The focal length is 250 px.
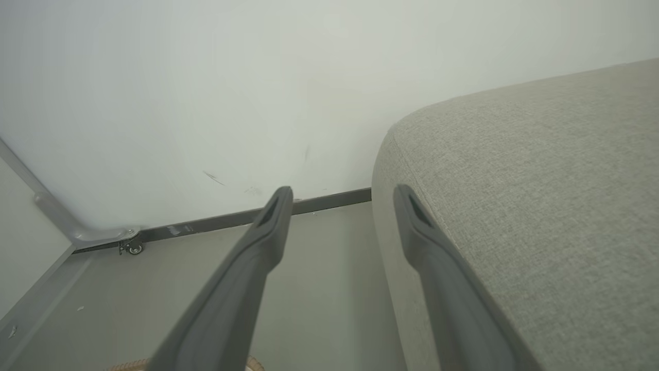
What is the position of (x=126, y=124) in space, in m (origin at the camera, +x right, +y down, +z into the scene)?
(-0.501, -0.198, 0.611)

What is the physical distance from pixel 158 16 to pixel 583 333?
0.73 metres

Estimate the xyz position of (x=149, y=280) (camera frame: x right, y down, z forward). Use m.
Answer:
(-0.506, 0.212, 0.700)

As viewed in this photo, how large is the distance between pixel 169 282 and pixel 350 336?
51.8 cm

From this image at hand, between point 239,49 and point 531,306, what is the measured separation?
61.8cm

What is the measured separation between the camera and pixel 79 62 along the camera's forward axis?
525mm

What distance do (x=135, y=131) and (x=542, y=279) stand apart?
31.75 inches

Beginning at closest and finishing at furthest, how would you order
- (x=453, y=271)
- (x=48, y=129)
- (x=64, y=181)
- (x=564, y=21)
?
(x=453, y=271) → (x=564, y=21) → (x=48, y=129) → (x=64, y=181)

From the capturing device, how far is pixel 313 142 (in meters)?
0.66

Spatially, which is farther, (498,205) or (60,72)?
(60,72)

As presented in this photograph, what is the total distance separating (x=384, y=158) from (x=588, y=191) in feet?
0.73

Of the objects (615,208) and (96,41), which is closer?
(615,208)

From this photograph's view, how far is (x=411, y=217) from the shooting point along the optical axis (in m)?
0.09

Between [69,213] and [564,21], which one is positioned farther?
[69,213]

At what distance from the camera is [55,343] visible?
1.933 feet

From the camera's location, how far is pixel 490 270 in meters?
0.16

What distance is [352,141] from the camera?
2.152 feet

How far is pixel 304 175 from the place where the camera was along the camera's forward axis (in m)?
0.72

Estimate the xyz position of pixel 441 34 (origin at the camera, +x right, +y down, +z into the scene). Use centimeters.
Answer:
(22.6, -34.5, 50.7)

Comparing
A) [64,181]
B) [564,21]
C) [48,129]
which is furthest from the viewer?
[64,181]

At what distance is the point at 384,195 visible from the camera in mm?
342

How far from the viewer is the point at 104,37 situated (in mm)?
500

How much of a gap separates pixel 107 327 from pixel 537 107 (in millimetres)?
927
